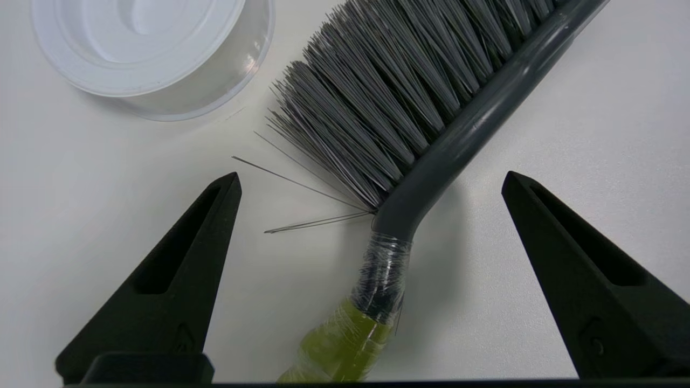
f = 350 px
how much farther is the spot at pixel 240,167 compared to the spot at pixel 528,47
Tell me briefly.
54 mm behind.
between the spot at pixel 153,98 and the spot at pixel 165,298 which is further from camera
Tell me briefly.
It's the spot at pixel 153,98.
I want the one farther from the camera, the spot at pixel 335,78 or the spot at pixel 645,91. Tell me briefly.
I'd go with the spot at pixel 645,91.
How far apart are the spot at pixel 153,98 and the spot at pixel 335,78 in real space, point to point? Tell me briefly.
That's roughly 84 mm.
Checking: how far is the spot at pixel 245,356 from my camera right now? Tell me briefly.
Somewhere near 157 mm.
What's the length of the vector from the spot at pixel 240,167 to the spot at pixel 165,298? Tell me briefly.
My estimate is 105 mm.
